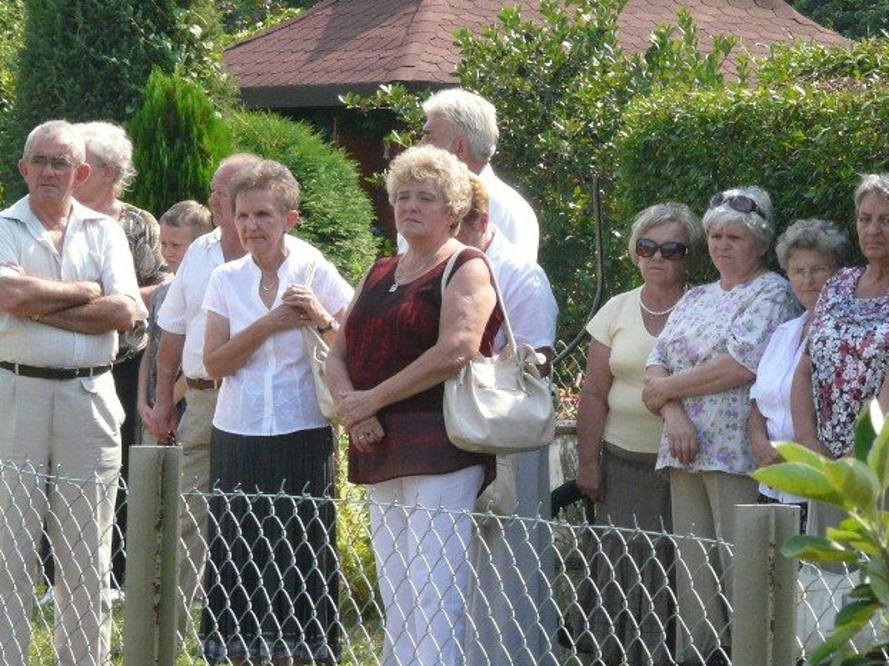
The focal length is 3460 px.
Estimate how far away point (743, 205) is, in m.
12.62
